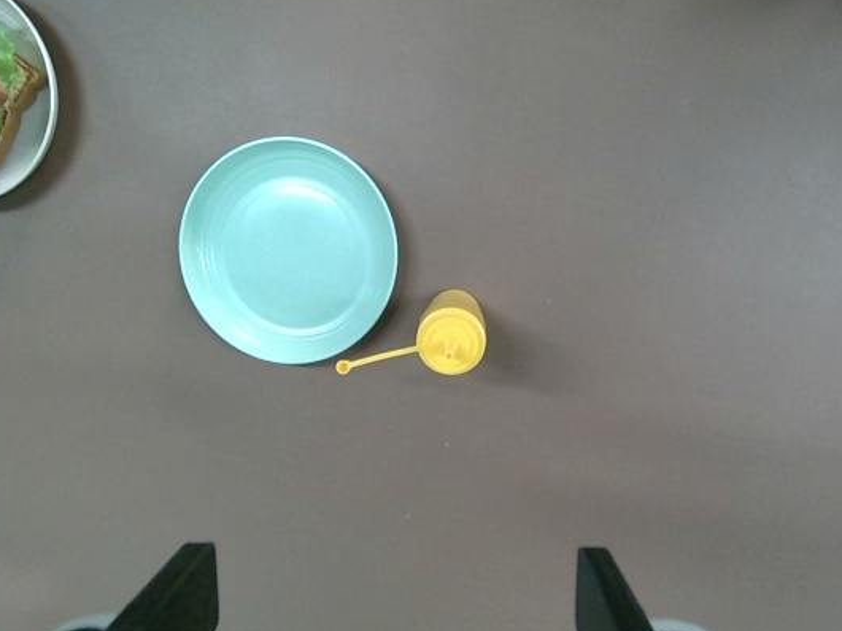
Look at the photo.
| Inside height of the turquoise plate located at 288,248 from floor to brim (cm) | 1.9 cm |
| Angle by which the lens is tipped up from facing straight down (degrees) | 10 degrees |
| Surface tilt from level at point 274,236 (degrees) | 1 degree |
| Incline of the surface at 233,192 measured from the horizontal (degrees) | 22 degrees |
